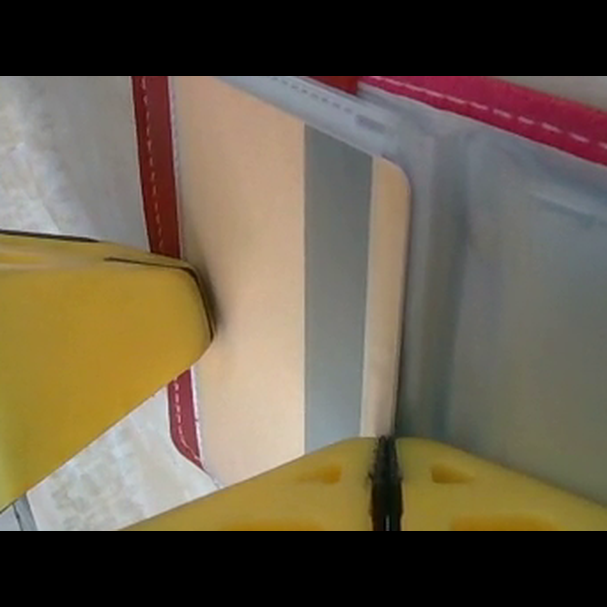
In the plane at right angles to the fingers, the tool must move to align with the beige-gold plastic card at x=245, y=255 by 1 inch left and 1 inch up.
